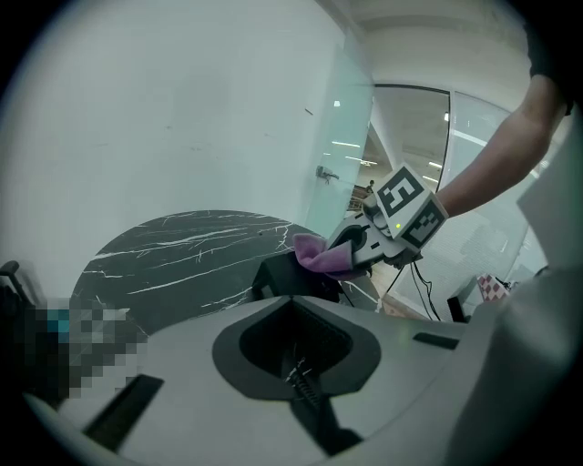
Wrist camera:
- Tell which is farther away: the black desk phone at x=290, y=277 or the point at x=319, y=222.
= point at x=319, y=222
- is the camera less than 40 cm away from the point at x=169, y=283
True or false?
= True.
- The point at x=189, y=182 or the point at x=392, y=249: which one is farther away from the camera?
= point at x=189, y=182
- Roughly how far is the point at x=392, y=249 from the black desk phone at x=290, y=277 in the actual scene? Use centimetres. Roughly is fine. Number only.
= 15
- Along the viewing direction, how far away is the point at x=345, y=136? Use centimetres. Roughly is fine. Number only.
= 107
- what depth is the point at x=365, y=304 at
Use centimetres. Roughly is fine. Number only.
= 28
